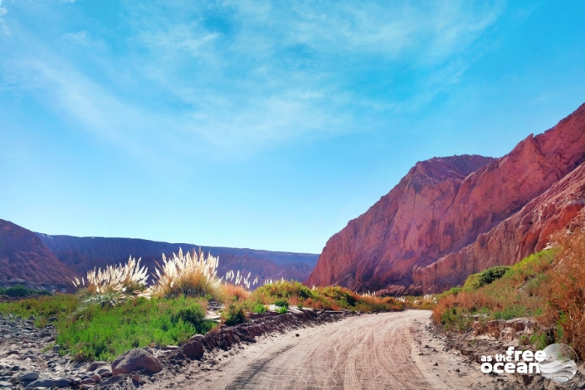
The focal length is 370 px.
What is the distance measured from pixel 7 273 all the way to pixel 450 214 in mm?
83426

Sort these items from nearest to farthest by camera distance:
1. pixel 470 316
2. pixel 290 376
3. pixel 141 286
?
pixel 290 376 → pixel 470 316 → pixel 141 286

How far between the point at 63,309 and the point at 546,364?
1502cm

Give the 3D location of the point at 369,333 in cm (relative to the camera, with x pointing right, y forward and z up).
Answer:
(250, 1200, -448)

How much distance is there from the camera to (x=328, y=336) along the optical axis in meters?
11.2

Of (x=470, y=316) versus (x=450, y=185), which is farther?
(x=450, y=185)

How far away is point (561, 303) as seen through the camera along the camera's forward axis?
547 cm

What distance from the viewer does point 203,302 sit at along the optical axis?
11.7 metres

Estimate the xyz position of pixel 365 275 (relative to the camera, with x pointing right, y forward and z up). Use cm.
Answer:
(1380, 7000, -1529)

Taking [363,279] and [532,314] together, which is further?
[363,279]

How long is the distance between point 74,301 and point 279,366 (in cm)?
1225

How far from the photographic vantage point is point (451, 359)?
302 inches

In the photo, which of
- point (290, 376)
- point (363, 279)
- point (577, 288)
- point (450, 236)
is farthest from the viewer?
point (363, 279)

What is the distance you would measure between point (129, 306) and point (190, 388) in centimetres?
656

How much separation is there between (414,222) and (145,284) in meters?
57.1

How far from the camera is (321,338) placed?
10602mm

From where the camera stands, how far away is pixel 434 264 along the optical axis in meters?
53.7

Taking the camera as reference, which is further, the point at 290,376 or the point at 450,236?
the point at 450,236

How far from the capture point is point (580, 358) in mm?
4875

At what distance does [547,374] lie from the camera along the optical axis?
16.4ft

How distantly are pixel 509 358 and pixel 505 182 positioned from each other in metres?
50.1

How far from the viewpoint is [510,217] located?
42.5 metres

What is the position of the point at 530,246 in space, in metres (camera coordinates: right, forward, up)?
(22.29, 34.66, -4.78)
